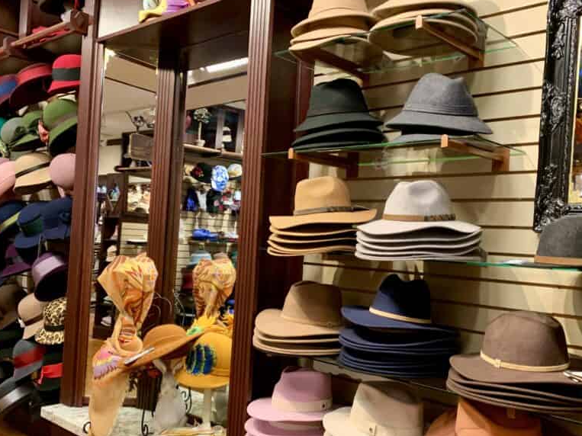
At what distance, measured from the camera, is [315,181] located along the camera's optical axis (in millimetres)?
2078

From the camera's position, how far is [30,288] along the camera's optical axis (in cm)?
385

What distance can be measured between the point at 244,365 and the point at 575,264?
4.27ft

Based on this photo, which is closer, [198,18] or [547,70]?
[547,70]

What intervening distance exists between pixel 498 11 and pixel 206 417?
6.63 ft

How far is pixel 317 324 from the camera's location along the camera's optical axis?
205cm

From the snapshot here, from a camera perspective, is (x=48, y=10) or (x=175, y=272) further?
(x=48, y=10)

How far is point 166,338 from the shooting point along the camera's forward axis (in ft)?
8.43

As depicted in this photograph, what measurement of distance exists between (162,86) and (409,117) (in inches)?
66.1

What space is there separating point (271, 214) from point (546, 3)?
123 centimetres

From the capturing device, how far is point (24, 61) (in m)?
4.28

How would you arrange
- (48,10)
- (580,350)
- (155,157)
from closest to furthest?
(580,350) → (155,157) → (48,10)

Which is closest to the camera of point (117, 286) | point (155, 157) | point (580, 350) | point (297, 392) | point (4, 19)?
point (580, 350)

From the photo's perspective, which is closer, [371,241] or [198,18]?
[371,241]

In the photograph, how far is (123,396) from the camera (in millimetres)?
2506

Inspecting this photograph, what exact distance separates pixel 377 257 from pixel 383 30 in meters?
0.77

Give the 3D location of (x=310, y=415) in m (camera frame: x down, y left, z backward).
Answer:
(0.71, -0.07, -2.05)

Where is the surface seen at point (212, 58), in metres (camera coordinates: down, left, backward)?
(-0.80, 0.39, -2.96)

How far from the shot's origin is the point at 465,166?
203cm

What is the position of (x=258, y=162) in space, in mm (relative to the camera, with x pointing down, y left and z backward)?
(-211, 122, -2234)

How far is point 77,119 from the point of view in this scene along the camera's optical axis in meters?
3.37

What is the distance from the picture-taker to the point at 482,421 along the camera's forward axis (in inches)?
61.0

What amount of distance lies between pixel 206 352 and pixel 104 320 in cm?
79
